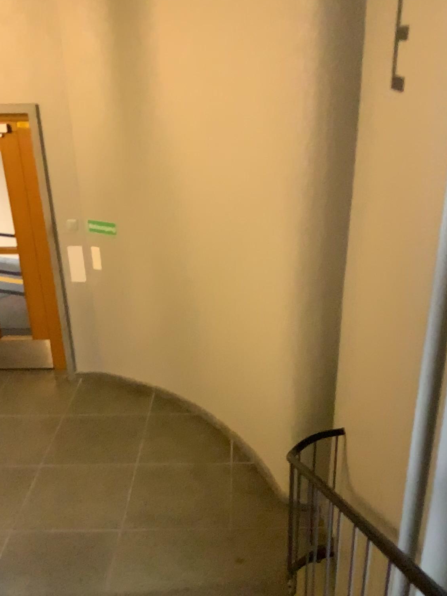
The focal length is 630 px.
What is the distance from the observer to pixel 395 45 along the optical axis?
2.38 meters

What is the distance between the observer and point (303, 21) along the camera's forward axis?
3133 mm

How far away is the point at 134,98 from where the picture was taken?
15.5ft

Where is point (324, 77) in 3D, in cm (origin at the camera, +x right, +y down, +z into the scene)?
(51, -111, 319)

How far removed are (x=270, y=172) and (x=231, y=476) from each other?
2226 millimetres

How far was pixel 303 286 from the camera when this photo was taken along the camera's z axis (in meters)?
3.62

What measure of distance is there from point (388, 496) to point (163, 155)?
10.1 feet

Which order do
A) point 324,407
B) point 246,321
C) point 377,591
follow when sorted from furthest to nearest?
point 246,321 > point 324,407 > point 377,591

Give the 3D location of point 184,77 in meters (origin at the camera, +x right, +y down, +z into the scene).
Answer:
(-0.26, -1.48, 4.31)

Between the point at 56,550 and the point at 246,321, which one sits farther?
the point at 246,321

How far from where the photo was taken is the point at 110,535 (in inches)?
159

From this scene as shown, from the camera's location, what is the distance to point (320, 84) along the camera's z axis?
3.20 m

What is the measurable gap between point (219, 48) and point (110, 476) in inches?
120

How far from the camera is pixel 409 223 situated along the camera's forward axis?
225 cm

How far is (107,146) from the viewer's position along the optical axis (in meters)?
5.02

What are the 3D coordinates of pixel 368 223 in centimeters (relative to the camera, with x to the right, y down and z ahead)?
(64, -33, 279)

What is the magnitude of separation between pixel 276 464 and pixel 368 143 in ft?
7.78

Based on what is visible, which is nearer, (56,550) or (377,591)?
(377,591)

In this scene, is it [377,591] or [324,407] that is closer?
[377,591]

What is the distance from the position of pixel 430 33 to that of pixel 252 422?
3210 mm

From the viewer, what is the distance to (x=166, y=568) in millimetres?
3725

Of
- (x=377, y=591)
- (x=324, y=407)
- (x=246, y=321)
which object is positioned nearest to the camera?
(x=377, y=591)

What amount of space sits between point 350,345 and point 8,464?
290 centimetres
